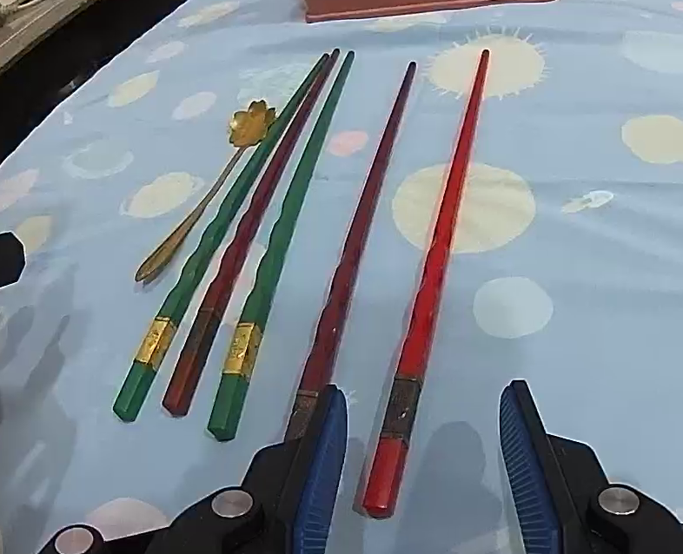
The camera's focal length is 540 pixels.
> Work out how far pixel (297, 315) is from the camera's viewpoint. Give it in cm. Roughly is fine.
I'd say 18cm.
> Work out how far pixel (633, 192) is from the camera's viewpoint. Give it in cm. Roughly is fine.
I'd say 18cm.
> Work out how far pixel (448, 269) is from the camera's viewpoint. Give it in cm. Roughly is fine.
I'd say 18cm.
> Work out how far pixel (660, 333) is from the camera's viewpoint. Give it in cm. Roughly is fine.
I'd say 14cm.
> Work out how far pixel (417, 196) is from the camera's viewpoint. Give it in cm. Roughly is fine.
I'd say 21cm.
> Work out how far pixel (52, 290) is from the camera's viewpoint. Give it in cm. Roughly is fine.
I'd say 23cm.
